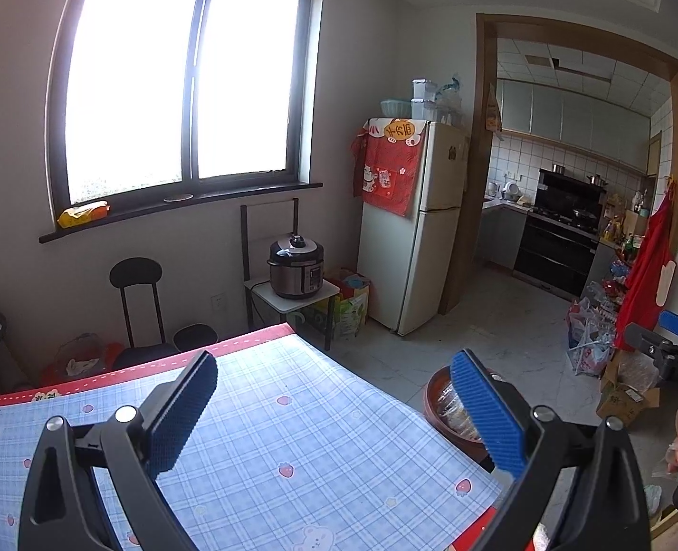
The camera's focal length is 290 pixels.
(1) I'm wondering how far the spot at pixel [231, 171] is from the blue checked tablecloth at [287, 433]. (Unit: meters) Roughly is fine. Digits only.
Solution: 1.4
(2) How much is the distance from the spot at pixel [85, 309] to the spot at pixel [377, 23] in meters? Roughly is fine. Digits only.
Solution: 2.5
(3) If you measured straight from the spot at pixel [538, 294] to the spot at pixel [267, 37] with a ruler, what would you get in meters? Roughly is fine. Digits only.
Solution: 3.3
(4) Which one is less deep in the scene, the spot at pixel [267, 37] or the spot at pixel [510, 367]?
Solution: spot at pixel [267, 37]
